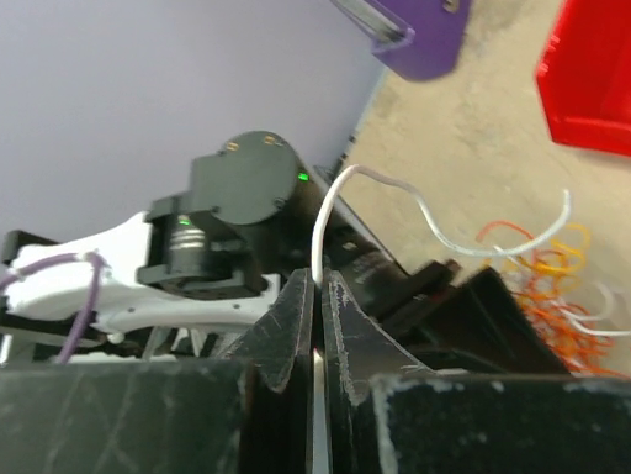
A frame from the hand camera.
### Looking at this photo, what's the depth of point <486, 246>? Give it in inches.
about 18.5 inches

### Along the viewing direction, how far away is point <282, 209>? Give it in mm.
about 248 millimetres

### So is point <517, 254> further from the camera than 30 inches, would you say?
no

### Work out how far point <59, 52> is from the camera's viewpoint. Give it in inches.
about 22.7 inches

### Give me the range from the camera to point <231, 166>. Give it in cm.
about 26.6 centimetres

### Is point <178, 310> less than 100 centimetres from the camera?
yes

